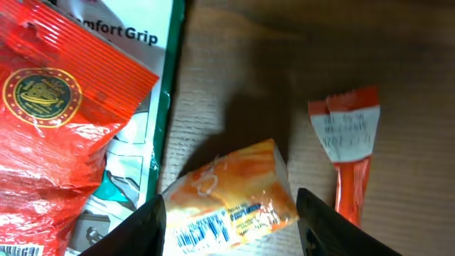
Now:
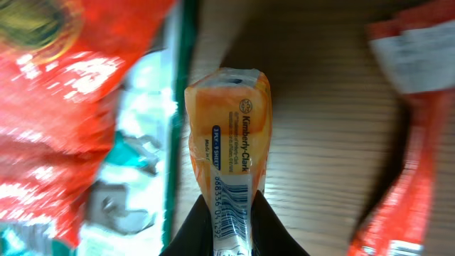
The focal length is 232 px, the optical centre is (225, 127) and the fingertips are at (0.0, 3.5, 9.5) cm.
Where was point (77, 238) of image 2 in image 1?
out of view
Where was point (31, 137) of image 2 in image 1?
[34, 175]
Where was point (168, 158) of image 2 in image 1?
[146, 195]
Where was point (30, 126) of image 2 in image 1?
[35, 168]
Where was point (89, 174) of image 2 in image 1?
[79, 206]
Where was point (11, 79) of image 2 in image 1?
[25, 136]
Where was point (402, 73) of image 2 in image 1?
[328, 145]
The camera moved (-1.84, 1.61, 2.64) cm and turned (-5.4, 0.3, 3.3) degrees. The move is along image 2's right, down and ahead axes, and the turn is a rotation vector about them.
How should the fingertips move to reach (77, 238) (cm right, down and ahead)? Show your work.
In image 1: out of view, so can't triangulate
Depth by eye ≈ 13.9 cm
Right of the camera ≈ -9.0 cm
Down from the camera ≈ 6.8 cm
From the fingertips = (right, down, depth) - fingertips = (-9.0, 6.8, 13.9) - (0.0, 3.5, 9.5) = (-9.0, 3.3, 4.4) cm
Would the fingertips close on that exact spot? no
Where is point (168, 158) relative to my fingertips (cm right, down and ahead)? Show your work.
In image 1: (146, 195)
Lens distortion: small
With the camera's turn undone = (146, 195) rotated by (5.4, -0.3, -3.3) degrees = (150, 176)
Shift in x = 150 - 168 = -18 px
Pixels from centre = 150 - 225 = -75 px
Depth = (focal length · move right - pixels from centre · move ahead) / shift = (232 · (-1.84) - (-75) · 2.64) / (-18) = (-426.88 - (-198)) / (-18) = -228.88 / (-18) = 12.7 cm
Right of the camera = (x - centre x) · depth / focal length = (168 - 225) · 12.7 / 232 = -3.1 cm
Down from the camera = (y - centre y) · depth / focal length = (158 - 127) · 12.7 / 232 = 1.7 cm
From the fingertips = (right, down, depth) - fingertips = (-3.1, 1.7, 12.7) - (0.0, 3.5, 9.5) = (-3.1, -1.8, 3.2) cm
Would the fingertips close on that exact spot? no
